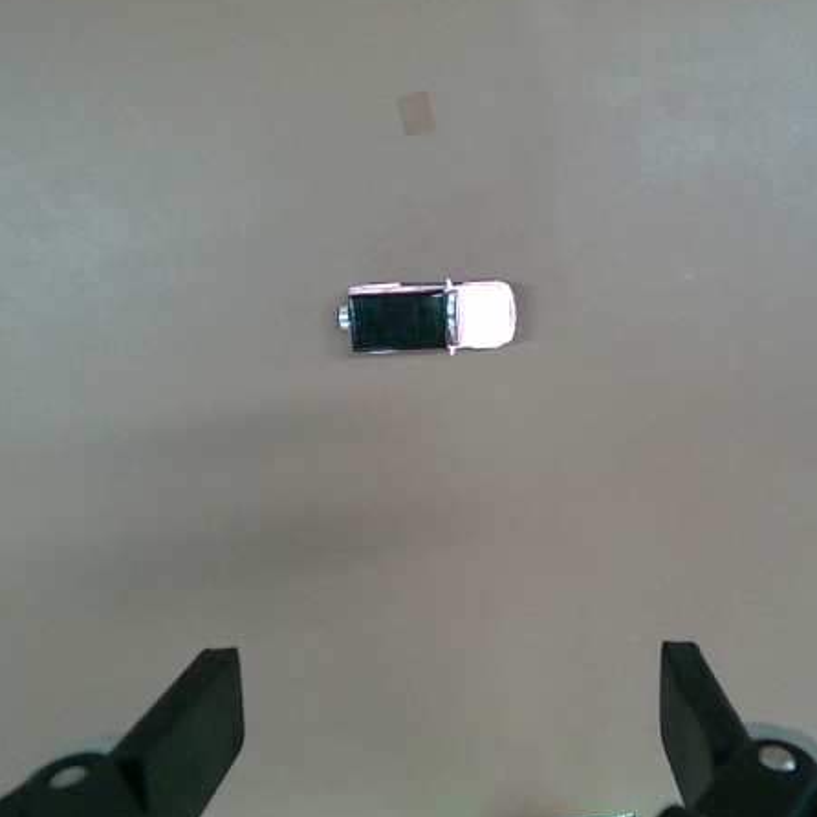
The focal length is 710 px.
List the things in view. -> toy car, small brown patch, gripper fingers, plain surface
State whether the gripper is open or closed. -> open
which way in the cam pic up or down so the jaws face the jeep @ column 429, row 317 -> Up
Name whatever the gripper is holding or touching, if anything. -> nothing
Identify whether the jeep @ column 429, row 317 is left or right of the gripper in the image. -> Left
